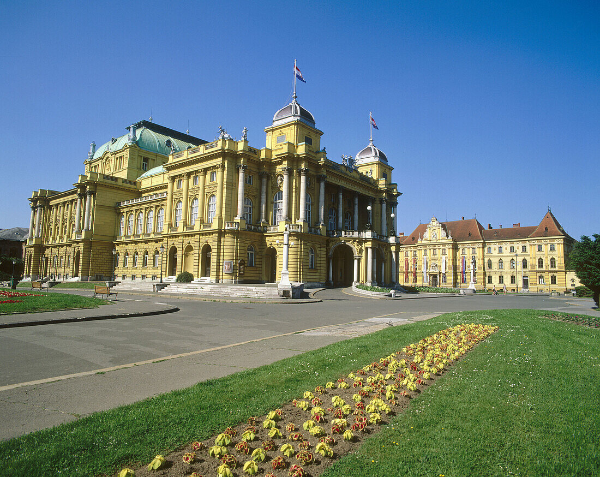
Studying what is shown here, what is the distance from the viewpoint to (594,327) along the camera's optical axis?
597 inches

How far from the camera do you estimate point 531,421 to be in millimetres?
4938

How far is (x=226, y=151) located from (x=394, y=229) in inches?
1184

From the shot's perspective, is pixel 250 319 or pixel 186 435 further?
pixel 250 319

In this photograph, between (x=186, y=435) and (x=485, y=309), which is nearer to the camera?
(x=186, y=435)

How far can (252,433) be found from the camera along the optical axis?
4539 millimetres

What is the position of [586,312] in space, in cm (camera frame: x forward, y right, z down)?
(2333, 1731, 450)

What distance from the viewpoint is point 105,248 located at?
65.4 meters

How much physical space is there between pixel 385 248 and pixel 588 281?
31.0 metres

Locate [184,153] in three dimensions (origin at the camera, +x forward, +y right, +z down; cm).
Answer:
(5122, -1530, -1132)

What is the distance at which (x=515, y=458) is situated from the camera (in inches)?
159

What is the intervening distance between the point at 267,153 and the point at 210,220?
1093 cm

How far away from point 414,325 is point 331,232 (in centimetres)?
3650

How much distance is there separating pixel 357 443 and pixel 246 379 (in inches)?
112

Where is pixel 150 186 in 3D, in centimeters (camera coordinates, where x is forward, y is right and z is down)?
(6438, -2495, -868)

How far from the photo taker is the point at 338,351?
9.44 m

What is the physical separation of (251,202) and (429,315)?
1256 inches

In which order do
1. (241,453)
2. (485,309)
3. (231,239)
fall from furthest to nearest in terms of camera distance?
(231,239) > (485,309) > (241,453)

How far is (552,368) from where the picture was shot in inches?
297

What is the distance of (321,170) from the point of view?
162ft

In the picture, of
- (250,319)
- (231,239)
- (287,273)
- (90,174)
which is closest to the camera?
(250,319)

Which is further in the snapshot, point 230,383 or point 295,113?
point 295,113

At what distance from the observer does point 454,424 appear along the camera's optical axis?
4.83 meters
